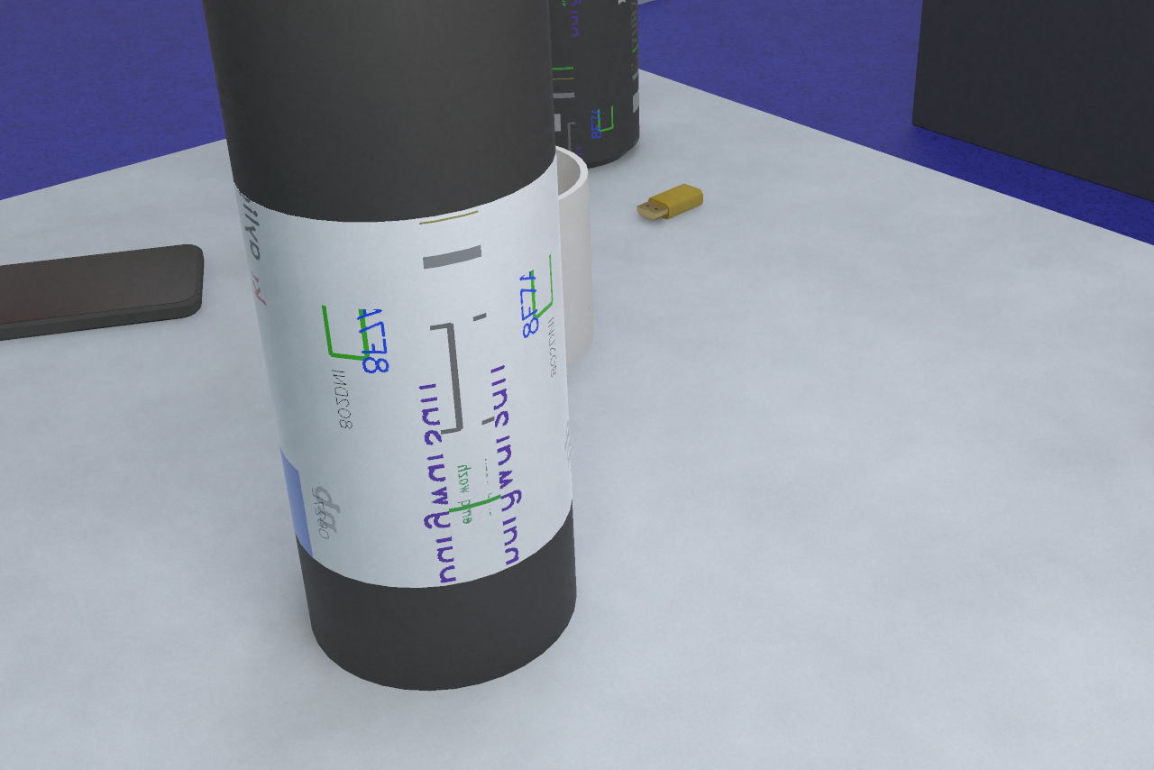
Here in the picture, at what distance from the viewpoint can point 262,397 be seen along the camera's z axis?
57.5 centimetres

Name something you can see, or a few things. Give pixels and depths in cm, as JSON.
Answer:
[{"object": "plug", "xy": [672, 202], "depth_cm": 71.2}]

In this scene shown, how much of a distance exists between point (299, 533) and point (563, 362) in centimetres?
9.6

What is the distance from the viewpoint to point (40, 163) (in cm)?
267.2

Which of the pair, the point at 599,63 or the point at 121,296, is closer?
the point at 121,296

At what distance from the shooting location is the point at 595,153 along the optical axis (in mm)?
769

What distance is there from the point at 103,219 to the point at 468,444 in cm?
43.9

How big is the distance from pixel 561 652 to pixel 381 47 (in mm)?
202

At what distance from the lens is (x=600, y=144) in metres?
0.768

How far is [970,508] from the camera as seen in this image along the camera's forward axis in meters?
0.491

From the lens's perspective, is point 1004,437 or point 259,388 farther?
point 259,388

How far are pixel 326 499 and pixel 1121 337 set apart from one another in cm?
36.6

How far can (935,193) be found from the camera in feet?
2.400

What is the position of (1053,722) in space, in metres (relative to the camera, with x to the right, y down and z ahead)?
(0.138, 0.098, 0.400)

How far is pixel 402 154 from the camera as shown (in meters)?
0.334

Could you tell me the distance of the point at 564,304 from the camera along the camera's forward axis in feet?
1.877

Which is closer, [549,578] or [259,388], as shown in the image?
[549,578]

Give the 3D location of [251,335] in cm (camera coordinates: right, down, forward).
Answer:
(-14.6, -2.2, 62.2)
